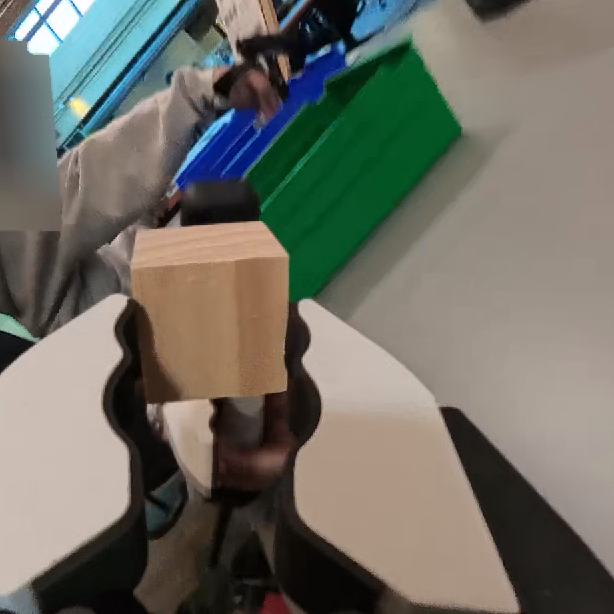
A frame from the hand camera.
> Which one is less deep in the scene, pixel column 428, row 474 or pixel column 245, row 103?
Of the two, pixel column 428, row 474 and pixel column 245, row 103, the one nearest the camera is pixel column 428, row 474.
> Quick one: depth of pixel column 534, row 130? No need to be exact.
Measured from the camera, pixel column 534, row 130 is 47 cm away.
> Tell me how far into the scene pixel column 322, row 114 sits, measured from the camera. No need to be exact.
The distance between the lens and pixel column 322, row 114 is 71 cm.
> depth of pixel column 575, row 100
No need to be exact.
From where the picture was taken, pixel column 575, row 100 is about 45 cm away.
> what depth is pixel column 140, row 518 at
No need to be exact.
Pixel column 140, row 518 appears at a camera distance of 7 cm.
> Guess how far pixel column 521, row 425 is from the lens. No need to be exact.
From the viewpoint of this photo, pixel column 521, row 425 is 28 cm away.
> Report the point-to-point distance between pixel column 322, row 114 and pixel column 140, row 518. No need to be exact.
In the real scene, pixel column 322, row 114 and pixel column 140, row 518 are separated by 69 cm, point to point.
